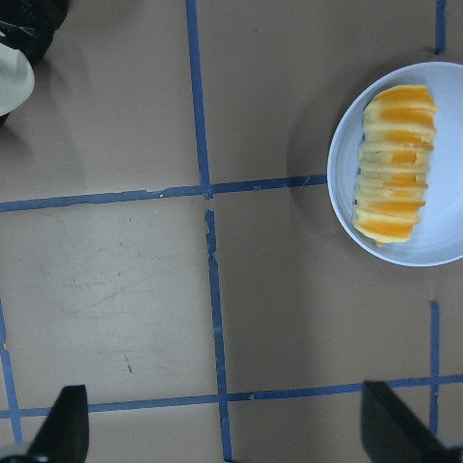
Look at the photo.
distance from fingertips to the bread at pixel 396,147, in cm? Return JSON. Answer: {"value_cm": 34.6}
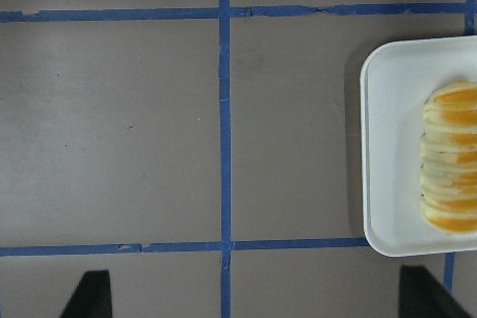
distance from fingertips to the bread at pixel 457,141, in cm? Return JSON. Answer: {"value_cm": 35.6}
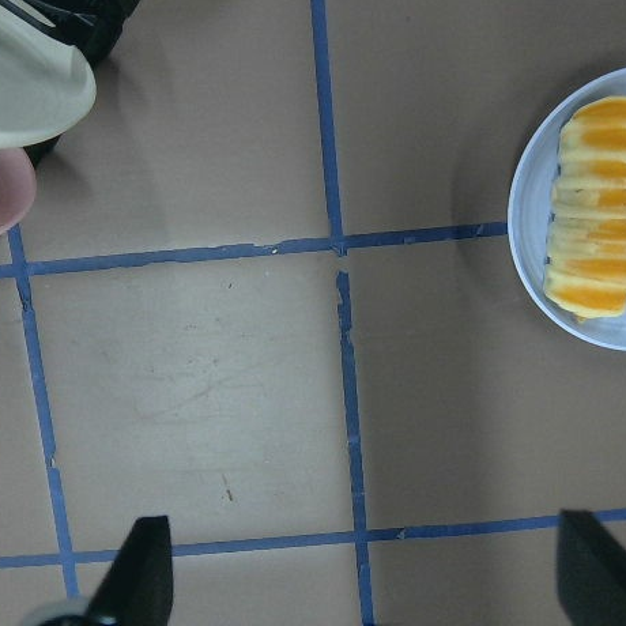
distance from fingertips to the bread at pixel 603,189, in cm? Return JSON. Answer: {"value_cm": 34.5}
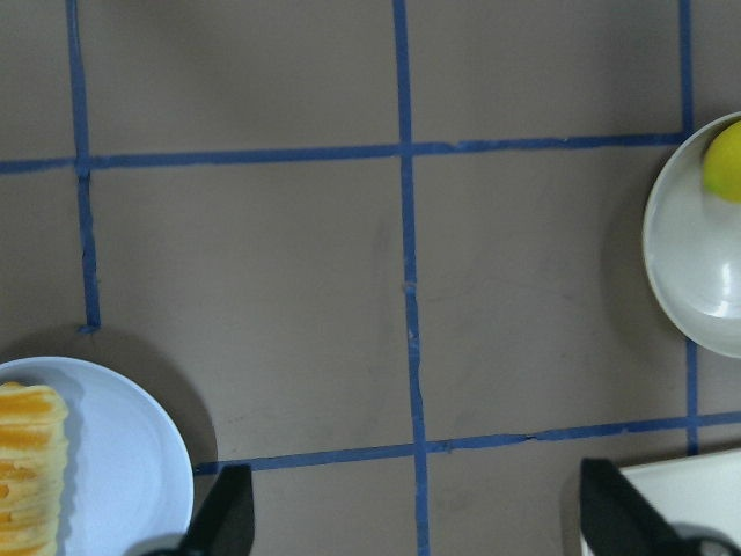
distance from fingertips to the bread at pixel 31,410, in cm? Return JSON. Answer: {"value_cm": 33.2}
